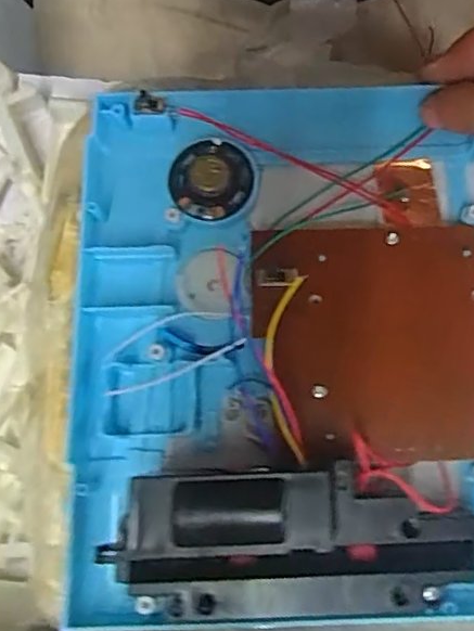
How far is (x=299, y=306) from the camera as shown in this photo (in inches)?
7.81

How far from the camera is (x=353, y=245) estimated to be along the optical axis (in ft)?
0.650

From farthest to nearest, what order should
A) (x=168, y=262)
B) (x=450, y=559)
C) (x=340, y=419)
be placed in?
(x=168, y=262)
(x=340, y=419)
(x=450, y=559)

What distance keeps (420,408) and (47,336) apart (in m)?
0.116

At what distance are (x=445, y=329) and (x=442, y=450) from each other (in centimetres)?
3.6

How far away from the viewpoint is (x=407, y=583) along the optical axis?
0.168 meters

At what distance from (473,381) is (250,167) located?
0.100 metres

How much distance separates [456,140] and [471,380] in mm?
84

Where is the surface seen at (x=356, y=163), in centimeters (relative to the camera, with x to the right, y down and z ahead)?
(4.2, -5.3, 21.3)

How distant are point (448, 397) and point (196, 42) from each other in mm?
233

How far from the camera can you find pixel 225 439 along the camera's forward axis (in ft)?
0.660

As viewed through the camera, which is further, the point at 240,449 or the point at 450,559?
the point at 240,449

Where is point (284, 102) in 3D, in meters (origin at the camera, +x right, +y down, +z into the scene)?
(0.017, -0.074, 0.212)

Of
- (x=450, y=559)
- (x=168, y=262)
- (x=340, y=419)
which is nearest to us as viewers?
(x=450, y=559)

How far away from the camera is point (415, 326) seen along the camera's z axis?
19.4cm

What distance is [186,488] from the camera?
0.529 ft

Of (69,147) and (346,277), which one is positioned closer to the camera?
(346,277)

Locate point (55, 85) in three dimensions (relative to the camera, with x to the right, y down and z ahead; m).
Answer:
(-0.075, -0.098, 0.266)

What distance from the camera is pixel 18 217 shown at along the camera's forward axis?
0.257 metres

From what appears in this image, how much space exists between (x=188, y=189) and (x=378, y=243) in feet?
0.217

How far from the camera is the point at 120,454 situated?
0.201 meters

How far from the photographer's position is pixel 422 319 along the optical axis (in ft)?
0.636
